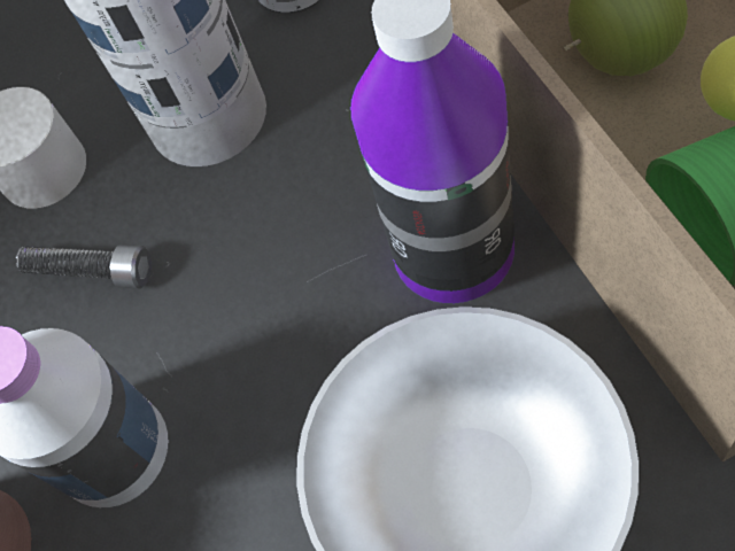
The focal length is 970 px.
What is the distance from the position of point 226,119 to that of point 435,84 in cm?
21.0

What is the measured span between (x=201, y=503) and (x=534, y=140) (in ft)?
0.81

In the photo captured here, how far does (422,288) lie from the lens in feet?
1.69

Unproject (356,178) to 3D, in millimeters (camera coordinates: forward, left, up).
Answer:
(567, 6, 57)

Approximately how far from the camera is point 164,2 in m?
0.47

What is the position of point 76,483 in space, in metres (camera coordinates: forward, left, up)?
(0.460, 0.139, -0.100)

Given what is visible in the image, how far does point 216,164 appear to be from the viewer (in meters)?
0.59

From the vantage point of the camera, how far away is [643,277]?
0.43 m

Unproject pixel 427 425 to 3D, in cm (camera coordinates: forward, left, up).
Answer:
(48.7, -3.0, -7.5)

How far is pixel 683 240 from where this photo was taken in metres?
0.38

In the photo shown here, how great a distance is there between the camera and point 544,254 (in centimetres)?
52.5

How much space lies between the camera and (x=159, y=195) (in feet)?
1.92

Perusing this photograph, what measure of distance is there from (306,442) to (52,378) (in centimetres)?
11.7

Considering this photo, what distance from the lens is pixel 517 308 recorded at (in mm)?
513

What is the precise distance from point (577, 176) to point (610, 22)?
116mm

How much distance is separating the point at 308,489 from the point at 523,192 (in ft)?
0.69

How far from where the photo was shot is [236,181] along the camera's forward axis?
0.58 m

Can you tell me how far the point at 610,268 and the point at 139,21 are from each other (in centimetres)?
26.1
